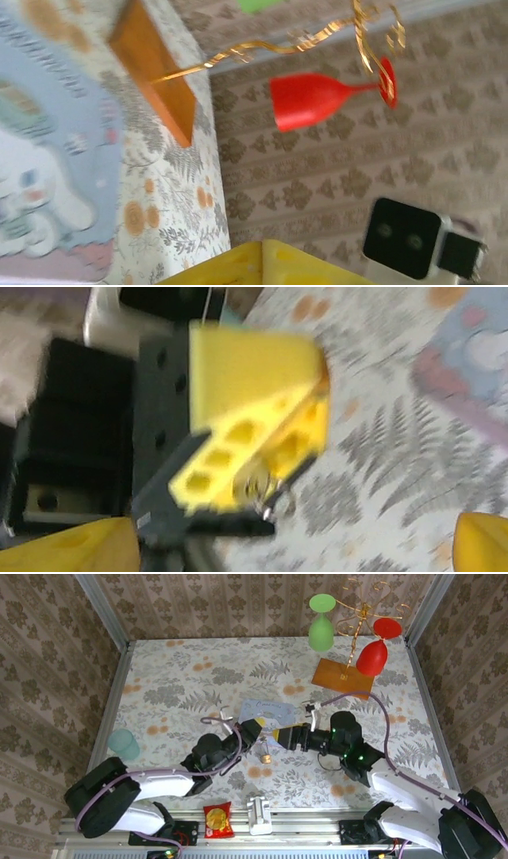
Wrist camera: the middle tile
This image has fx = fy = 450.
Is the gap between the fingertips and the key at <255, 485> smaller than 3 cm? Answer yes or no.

no

